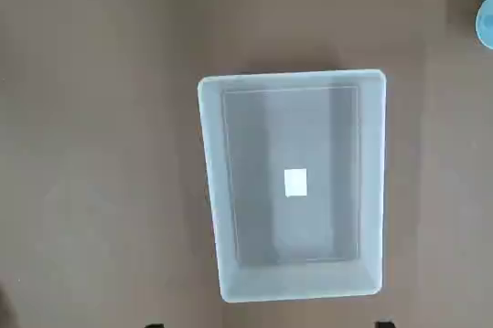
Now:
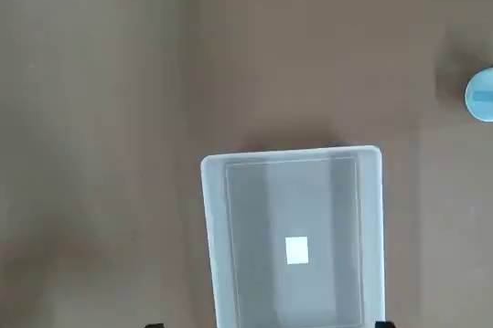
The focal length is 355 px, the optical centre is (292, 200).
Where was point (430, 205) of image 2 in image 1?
[431, 138]
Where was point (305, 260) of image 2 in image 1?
[304, 193]
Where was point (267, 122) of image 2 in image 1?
[266, 47]
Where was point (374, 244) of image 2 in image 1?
[374, 174]
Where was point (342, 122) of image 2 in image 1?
[345, 48]
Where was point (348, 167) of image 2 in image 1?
[349, 97]
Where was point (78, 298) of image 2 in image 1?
[77, 228]
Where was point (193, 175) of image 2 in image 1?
[189, 103]
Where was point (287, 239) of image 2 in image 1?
[286, 171]
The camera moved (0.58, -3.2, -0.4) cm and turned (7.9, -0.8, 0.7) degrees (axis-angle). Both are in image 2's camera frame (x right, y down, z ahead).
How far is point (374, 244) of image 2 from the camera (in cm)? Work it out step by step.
Match in image 1: (374, 174)
Lens distortion: small
Without the rotation = (374, 174) rotated by (-7.9, 0.8, -0.7) degrees = (379, 222)
Shift in y = 222 - 244 = -22 px
Pixels from centre = 222 - 200 = 22 px
Depth = (focal length × move down - pixels from centre × move ahead) / shift = (355 × (-3.2) - 22 × (-0.4)) / (-22) = (-1136 - (-8.8)) / (-22) = -1127.2 / (-22) = 51.2 cm
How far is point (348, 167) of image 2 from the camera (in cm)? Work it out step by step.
Match in image 1: (349, 97)
Lens distortion: small
Without the rotation = (349, 97) rotated by (-7.9, 0.8, -0.7) degrees = (351, 147)
Shift in y = 147 - 167 = -20 px
Pixels from centre = 147 - 200 = -53 px
Depth = (focal length × move down - pixels from centre × move ahead) / shift = (355 × (-3.2) - (-53) × (-0.4)) / (-20) = (-1136 - 21.2) / (-20) = -1157.2 / (-20) = 57.9 cm
